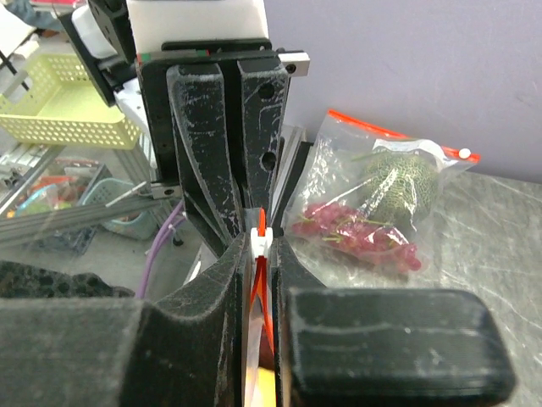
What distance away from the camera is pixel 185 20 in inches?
5.48

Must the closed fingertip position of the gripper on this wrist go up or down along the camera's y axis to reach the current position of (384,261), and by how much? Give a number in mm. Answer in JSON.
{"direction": "down", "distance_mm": 72}

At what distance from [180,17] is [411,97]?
51.3cm

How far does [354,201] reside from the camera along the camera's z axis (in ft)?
1.59

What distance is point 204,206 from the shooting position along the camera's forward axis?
182mm

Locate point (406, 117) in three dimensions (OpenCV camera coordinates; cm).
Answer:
(23.3, -15.1, 59.7)

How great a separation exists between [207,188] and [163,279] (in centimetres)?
133.3

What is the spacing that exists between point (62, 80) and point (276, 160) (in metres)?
0.86

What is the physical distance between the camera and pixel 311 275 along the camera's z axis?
96mm

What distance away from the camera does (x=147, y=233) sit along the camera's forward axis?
1438 millimetres

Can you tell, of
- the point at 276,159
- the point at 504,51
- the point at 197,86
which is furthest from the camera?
the point at 504,51

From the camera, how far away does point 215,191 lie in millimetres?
155

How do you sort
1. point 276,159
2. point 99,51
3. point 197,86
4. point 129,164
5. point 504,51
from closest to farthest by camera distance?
1. point 197,86
2. point 276,159
3. point 99,51
4. point 504,51
5. point 129,164

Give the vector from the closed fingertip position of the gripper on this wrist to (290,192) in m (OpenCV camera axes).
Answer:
(0.028, -0.033, 0.456)

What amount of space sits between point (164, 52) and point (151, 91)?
0.02 m

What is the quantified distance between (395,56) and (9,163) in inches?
29.96

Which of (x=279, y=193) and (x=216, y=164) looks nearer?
(x=216, y=164)

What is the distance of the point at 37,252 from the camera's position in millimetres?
1444

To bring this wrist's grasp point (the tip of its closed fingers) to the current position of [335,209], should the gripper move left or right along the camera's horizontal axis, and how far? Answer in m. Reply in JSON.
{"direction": "right", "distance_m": 0.089}

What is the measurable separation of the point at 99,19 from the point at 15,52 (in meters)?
2.82

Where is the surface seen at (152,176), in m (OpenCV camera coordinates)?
(-0.076, -0.015, 0.202)

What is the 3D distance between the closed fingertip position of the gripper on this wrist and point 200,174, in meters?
0.04

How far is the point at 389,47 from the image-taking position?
19.93 inches

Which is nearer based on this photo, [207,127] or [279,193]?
[207,127]

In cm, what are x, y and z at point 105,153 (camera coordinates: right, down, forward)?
(-78.7, -21.6, 151.4)

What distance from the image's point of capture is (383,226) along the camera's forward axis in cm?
46.0

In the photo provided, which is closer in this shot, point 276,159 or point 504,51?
point 276,159
